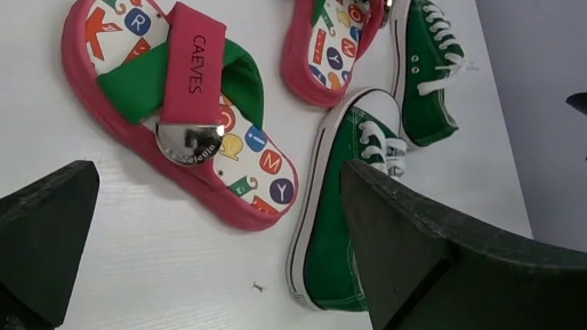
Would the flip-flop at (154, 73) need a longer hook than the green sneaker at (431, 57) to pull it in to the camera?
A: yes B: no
B: no
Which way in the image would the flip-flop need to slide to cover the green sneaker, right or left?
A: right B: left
A: right
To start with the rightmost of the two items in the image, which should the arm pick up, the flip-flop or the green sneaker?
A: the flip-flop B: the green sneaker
B: the green sneaker
